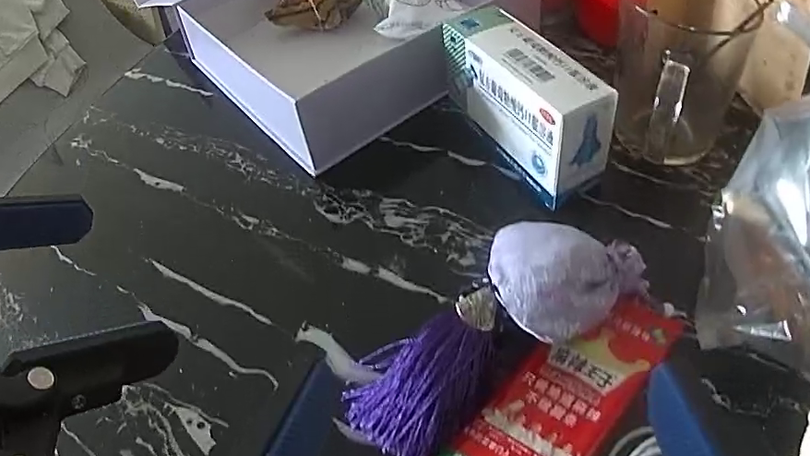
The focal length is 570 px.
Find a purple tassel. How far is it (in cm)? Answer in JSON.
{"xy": [429, 389], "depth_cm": 23.3}
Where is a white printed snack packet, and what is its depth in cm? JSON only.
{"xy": [413, 1], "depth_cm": 41.6}
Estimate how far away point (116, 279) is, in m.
0.301
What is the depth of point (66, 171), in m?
0.367
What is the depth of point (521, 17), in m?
0.422
